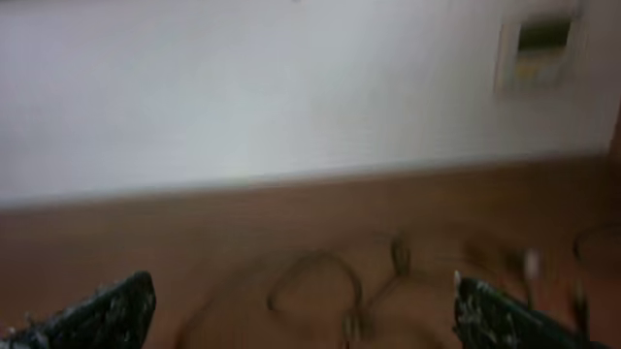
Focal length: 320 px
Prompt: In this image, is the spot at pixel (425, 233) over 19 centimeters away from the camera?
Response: Yep.

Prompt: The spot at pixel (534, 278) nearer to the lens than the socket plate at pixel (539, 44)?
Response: Yep.

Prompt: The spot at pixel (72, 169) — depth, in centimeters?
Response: I'd say 64.9 centimeters.

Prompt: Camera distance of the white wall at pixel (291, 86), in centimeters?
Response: Its depth is about 57.9 centimeters.

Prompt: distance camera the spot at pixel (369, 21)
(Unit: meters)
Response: It's about 0.535 meters away.

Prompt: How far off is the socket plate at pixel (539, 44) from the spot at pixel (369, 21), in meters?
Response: About 0.301 meters, straight-line.

